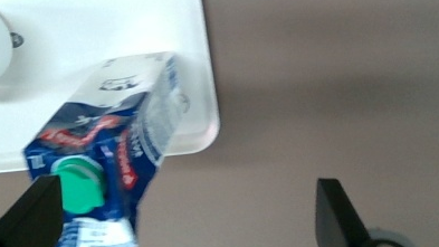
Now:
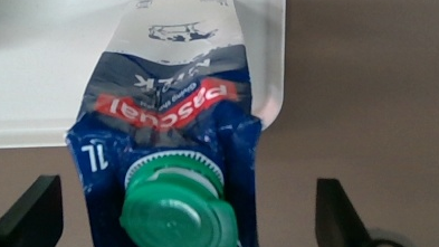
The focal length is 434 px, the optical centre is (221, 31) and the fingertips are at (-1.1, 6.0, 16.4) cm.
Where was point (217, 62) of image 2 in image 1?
[123, 104]
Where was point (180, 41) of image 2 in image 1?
[118, 90]
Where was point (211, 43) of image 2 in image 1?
[133, 90]
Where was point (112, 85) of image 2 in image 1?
[60, 123]
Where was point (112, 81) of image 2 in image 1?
[61, 120]
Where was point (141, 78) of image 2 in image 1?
[82, 117]
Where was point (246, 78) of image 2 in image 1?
[130, 114]
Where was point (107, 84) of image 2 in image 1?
[57, 122]
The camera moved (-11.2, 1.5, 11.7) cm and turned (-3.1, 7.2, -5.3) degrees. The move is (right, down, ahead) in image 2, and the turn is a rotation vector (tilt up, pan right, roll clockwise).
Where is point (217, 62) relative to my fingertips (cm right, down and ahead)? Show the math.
In image 1: (123, 104)
Lens distortion: small
Corrected for the turn = (123, 104) rotated by (3.1, -7.2, 5.3) degrees = (59, 70)
Parallax in x = 59 - 217 = -158 px
Pixels from centre = 59 - 221 = -162 px
Depth = (focal length * move right - pixels from centre * move ahead) / parallax = (434 * (-11.2) - (-162) * 11.7) / (-158) = (-4860.8 - (-1895.4)) / (-158) = -2965.4 / (-158) = 18.8 cm
Right of the camera = (x - centre x) * depth / focal length = (217 - 221) * 18.8 / 434 = -0.2 cm
Down from the camera = (y - centre y) * depth / focal length = (62 - 31) * 18.8 / 434 = 1.3 cm
From the fingertips = (right, down, depth) - fingertips = (-0.2, 1.3, 18.8) - (-1.1, 6.0, 16.4) = (0.9, -4.7, 2.4) cm
Would the fingertips close on that exact spot? no
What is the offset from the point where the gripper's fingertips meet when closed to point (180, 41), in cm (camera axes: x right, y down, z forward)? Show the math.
In image 1: (118, 90)
Lens distortion: small
Corrected for the turn = (118, 90) rotated by (3.1, -7.2, 5.3) degrees = (55, 55)
Parallax in x = 55 - 180 = -125 px
Pixels from centre = 55 - 221 = -166 px
Depth = (focal length * move right - pixels from centre * move ahead) / parallax = (434 * (-11.2) - (-166) * 11.7) / (-125) = (-4860.8 - (-1942.2)) / (-125) = -2918.6 / (-125) = 23.3 cm
Right of the camera = (x - centre x) * depth / focal length = (180 - 221) * 23.3 / 434 = -2.2 cm
Down from the camera = (y - centre y) * depth / focal length = (41 - 31) * 23.3 / 434 = 0.5 cm
From the fingertips = (right, down, depth) - fingertips = (-2.2, 0.5, 23.3) - (-1.1, 6.0, 16.4) = (-1.1, -5.5, 6.9) cm
Would the fingertips close on that exact spot? no
